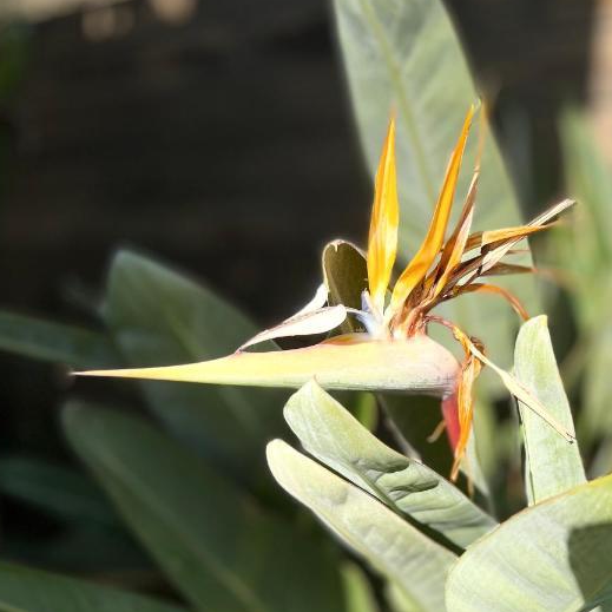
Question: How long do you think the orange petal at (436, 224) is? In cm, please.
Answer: It's 8.9 cm long.

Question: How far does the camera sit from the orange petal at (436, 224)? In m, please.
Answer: 0.617 m, roughly.

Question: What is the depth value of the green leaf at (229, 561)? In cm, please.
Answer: About 93.4 cm.

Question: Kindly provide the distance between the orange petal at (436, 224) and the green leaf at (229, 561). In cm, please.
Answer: The distance is about 37.9 cm.

